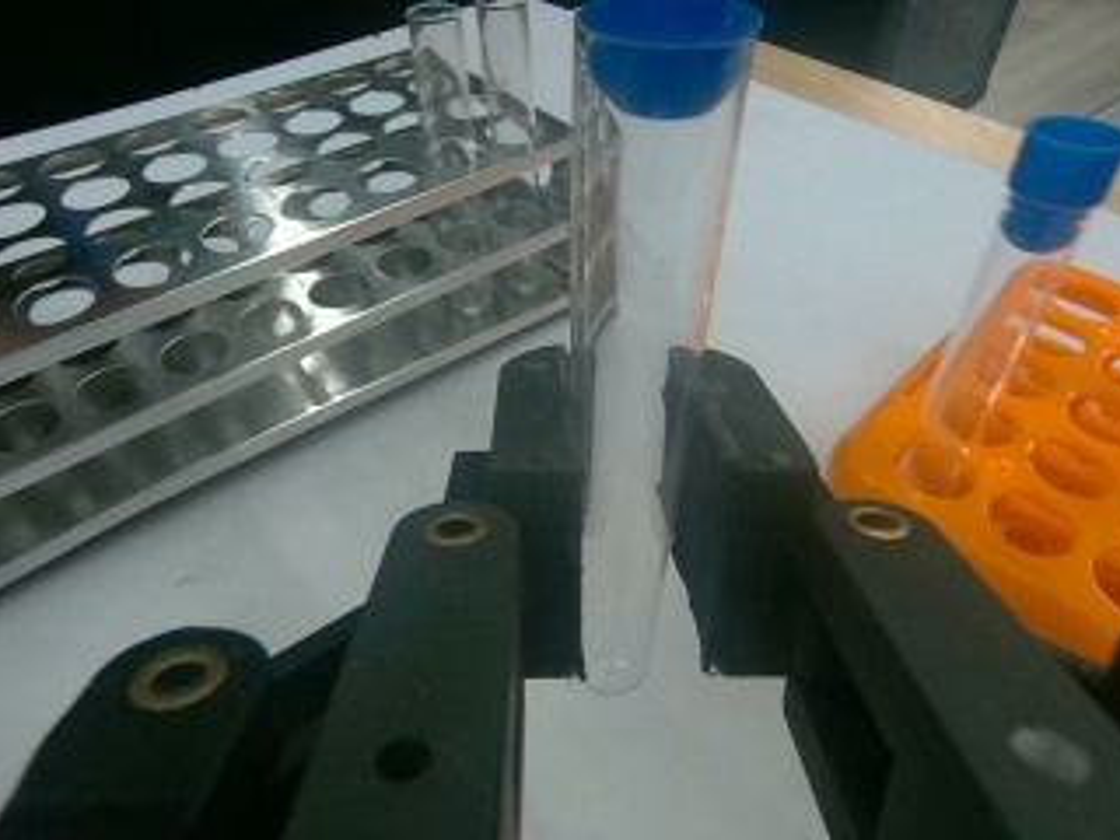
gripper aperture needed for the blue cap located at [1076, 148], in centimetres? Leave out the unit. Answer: 1.4
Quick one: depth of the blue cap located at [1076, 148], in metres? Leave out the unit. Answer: 0.123
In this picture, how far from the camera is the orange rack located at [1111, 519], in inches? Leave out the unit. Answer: 6.5
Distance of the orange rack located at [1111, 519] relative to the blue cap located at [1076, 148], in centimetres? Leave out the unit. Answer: 8.5
